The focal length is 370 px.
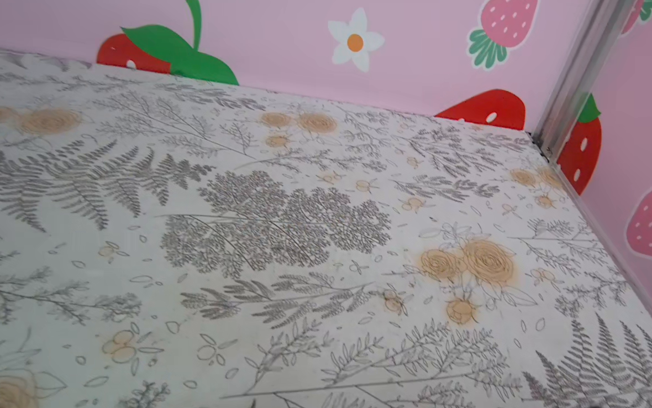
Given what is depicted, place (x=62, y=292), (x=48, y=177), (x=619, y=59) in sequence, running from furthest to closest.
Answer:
(x=619, y=59)
(x=48, y=177)
(x=62, y=292)

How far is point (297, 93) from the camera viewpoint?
18.77 inches

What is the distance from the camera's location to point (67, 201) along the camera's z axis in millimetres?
283

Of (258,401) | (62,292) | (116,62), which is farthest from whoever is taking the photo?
(116,62)

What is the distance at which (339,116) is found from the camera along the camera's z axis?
412 mm

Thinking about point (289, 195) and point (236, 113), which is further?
point (236, 113)

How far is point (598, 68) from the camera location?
0.383 m

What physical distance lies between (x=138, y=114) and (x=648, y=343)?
0.445 metres

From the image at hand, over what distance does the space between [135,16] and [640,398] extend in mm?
549

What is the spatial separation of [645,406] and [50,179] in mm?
407

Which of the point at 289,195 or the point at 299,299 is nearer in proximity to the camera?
the point at 299,299

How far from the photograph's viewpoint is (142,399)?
187 millimetres

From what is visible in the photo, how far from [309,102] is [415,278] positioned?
0.824 feet

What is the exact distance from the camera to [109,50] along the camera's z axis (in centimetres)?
47.3

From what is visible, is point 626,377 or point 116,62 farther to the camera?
point 116,62

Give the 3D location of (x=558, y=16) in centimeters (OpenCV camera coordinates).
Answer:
(26.5, -20.2, 38.8)

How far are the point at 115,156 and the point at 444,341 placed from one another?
0.277 metres

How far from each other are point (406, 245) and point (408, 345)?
3.16 inches

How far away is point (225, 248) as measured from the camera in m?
0.260

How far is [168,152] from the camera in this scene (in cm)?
33.4

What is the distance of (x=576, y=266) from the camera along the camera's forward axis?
0.267 metres

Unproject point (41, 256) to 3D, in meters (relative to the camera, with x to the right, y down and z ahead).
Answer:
(-0.157, 0.029, 0.247)

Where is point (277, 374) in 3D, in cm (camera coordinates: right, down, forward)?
(-2.3, 8.2, 19.6)
